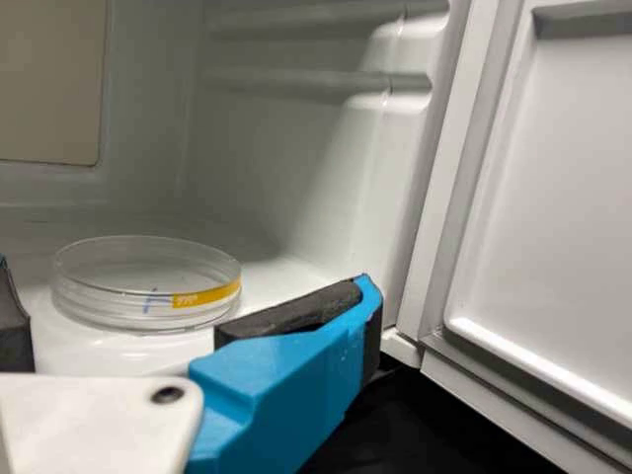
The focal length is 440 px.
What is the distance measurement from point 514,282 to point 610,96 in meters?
0.093

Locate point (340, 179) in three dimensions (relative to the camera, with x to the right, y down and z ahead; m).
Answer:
(0.019, -0.037, 0.297)

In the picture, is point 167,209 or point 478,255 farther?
point 167,209

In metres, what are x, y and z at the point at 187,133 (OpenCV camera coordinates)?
(-0.121, -0.097, 0.431)

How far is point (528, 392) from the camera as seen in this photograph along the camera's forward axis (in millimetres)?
216

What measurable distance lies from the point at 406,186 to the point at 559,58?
0.097m

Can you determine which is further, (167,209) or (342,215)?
(167,209)

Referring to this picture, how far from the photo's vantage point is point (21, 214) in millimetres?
346

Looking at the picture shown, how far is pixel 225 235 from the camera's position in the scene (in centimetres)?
38.0

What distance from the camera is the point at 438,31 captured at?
0.244 m

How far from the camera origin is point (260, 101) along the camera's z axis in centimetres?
35.6

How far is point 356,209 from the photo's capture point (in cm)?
28.8

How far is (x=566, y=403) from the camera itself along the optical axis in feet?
0.662

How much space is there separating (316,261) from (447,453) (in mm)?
146

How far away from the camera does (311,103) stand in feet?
1.028

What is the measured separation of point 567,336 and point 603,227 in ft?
0.170

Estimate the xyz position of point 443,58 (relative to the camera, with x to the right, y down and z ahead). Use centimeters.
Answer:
(7.2, -9.6, 24.4)

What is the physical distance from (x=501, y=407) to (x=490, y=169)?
0.122m

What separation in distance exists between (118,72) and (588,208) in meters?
0.359

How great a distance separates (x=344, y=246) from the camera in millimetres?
299

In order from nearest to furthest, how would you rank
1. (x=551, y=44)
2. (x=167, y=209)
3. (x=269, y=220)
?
(x=551, y=44), (x=269, y=220), (x=167, y=209)

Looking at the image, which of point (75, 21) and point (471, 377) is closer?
point (471, 377)

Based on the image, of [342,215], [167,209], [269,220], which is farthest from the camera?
[167,209]
